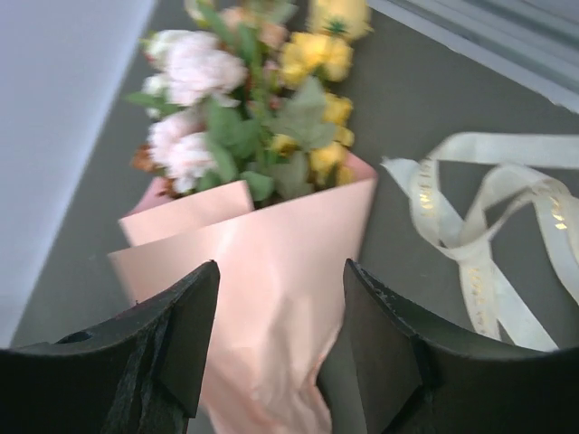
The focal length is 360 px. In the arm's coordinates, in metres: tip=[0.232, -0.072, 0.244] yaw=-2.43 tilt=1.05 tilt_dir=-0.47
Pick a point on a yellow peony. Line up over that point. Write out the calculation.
Yellow peony: at (338, 108)
Spot straight below the gripper: (413, 252)
Error right in the picture ≈ -0.052 m
Error up in the picture ≈ 0.134 m
Picture right, in the arm's axes = (cos(yaw), sin(yaw)) = (cos(-2.43), sin(-2.43)) = (-0.757, -0.653)
Picture up, in the arm's axes = (-sin(yaw), cos(yaw)) = (0.653, -0.757)
Move = error right × picture right + error up × picture up = -0.052 × (-0.757, -0.653) + 0.134 × (0.653, -0.757) = (0.127, -0.067) m
Goal = tip + move = (0.232, -0.072) + (0.127, -0.067) = (0.359, -0.139) m
Length of the move = √(0.127² + (-0.067)²) = 0.144 m
Already lined up (within 0.02 m)? 0.144 ≥ 0.02, so no
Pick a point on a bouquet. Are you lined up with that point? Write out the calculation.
Bouquet: at (260, 190)
Spot straight below the gripper: (413, 252)
Error right in the picture ≈ -0.123 m
Error up in the picture ≈ 0.059 m
Picture right, in the arm's axes = (cos(yaw), sin(yaw)) = (cos(-2.43), sin(-2.43)) = (-0.757, -0.653)
Picture up, in the arm's axes = (-sin(yaw), cos(yaw)) = (0.653, -0.757)
Move = error right × picture right + error up × picture up = -0.123 × (-0.757, -0.653) + 0.059 × (0.653, -0.757) = (0.132, 0.036) m
Goal = tip + move = (0.232, -0.072) + (0.132, 0.036) = (0.364, -0.036) m
Length of the move = √(0.132² + 0.036²) = 0.137 m
Lined up (within 0.02 m)? 0.137 ≥ 0.02, so no
